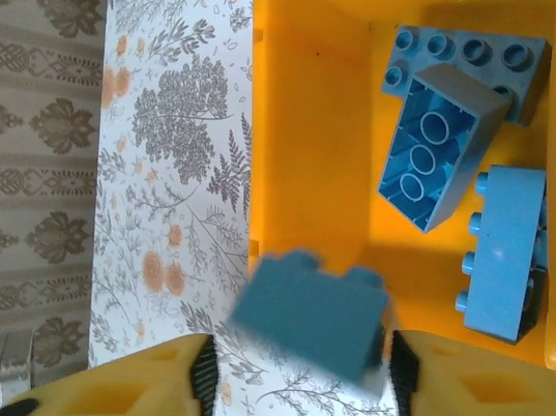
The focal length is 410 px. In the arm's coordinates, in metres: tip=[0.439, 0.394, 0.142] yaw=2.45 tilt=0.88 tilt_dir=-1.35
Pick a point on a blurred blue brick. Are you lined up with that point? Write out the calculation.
Blurred blue brick: pixel (312, 310)
Going straight down, the gripper lands at: (304, 350)
Gap right in the image ≈ 0.004 m
Gap up in the image ≈ 0.010 m
Image right, in the arm's axes = (cos(yaw), sin(yaw)) = (cos(2.45), sin(2.45)) = (-0.770, 0.638)
Image up, in the arm's axes = (-sin(yaw), cos(yaw)) = (-0.638, -0.770)
Move = gap right · image right + gap up · image up = 0.004 · (-0.770, 0.638) + 0.010 · (-0.638, -0.770) = (-0.009, -0.005) m
Goal = tip + move = (0.439, 0.394) + (-0.009, -0.005) = (0.430, 0.389) m
Distance to move = √((-0.009)² + (-0.005)²) = 0.010 m
Lined up (within 0.02 m)? 0.010 < 0.02, so yes
